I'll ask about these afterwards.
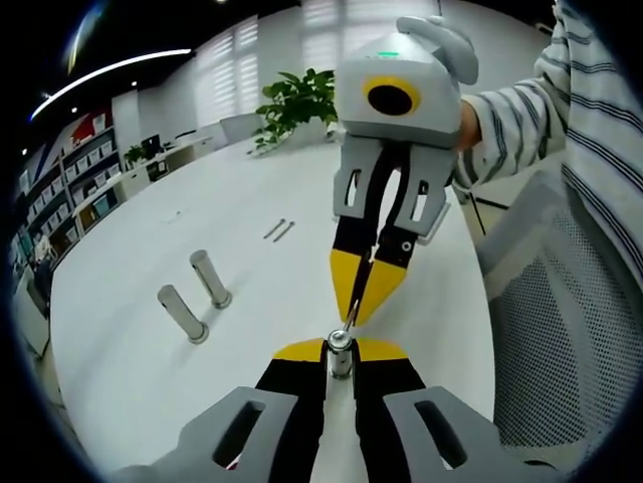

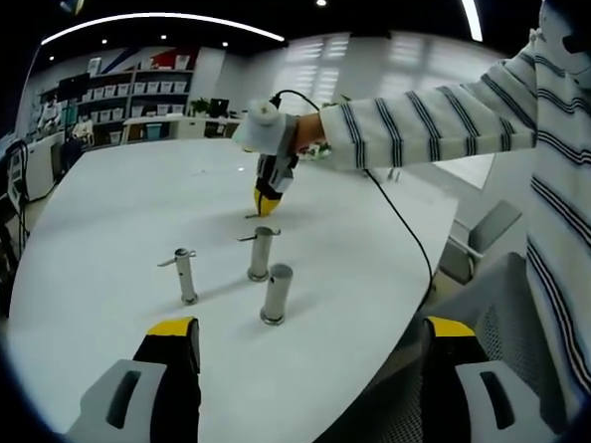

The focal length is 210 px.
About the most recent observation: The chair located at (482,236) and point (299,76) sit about 368.4 cm from each other.
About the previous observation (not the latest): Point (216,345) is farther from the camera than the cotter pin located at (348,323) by 3.1 cm.
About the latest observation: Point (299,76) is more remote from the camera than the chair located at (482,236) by 221.9 cm.
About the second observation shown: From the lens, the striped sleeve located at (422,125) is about 21.8 cm away.
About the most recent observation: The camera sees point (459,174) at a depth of 174.5 cm.
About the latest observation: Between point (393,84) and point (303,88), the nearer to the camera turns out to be point (393,84).
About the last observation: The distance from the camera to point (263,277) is 24.6 cm.
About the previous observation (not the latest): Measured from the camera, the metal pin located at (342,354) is 11.3 cm away.
